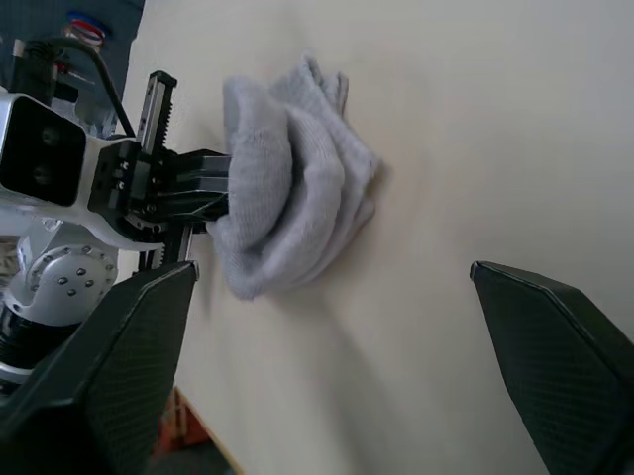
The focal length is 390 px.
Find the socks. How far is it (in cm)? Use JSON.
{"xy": [287, 217], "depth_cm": 15.0}
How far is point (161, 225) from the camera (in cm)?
21.2
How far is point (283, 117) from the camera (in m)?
0.151
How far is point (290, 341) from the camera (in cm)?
18.0
